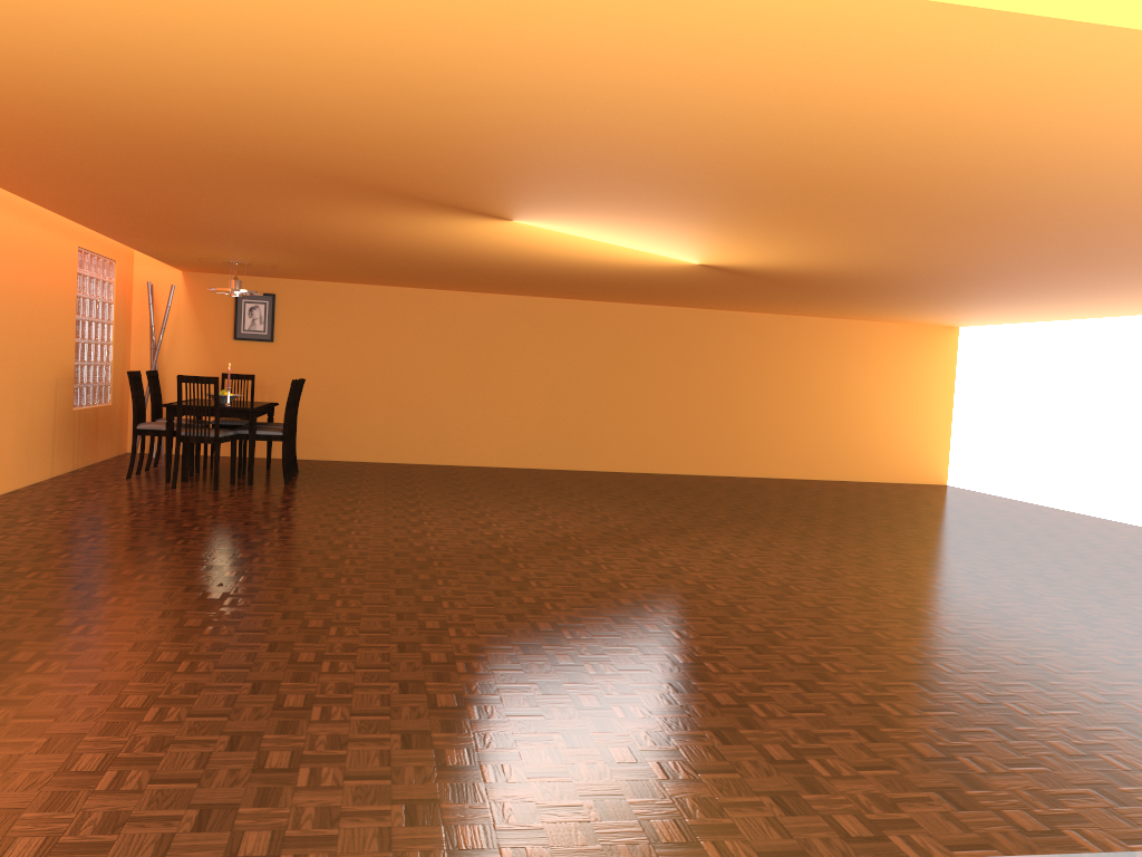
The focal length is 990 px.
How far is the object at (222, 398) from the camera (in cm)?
778.7
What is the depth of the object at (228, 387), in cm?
753.9
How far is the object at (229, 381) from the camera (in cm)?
805.5
